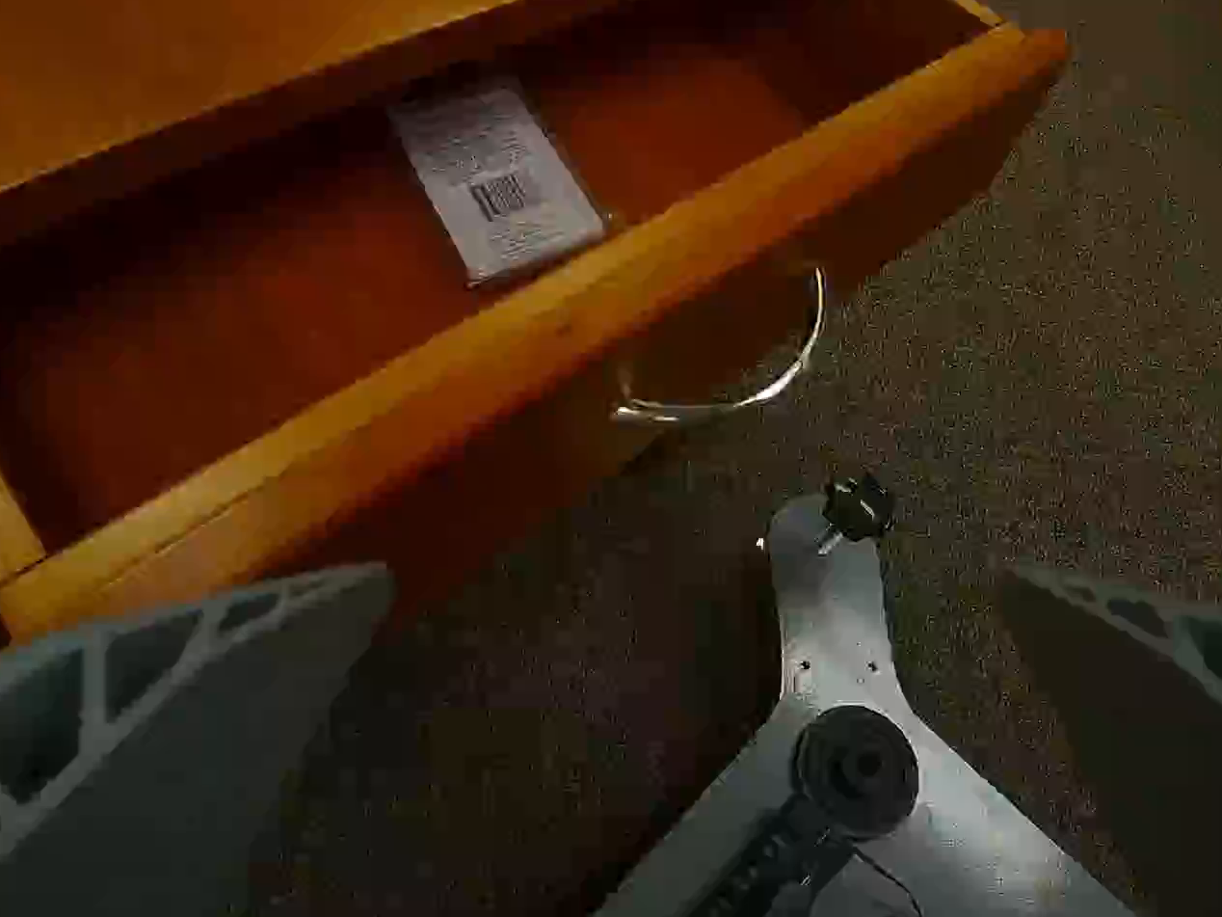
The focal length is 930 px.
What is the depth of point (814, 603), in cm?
76.8
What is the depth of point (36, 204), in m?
0.23
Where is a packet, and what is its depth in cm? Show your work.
Location: (496, 193)
Edge pixels: (432, 207), (553, 142)
Size in the image = sqrt((553 - 432)^2 + (207 - 142)^2) = 137 px
Actual size: about 5.8 cm
Distance from the camera = focal length * actual size / size in the image = 930 * 5.8 / 137 = 39.4 cm
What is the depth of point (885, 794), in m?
0.67
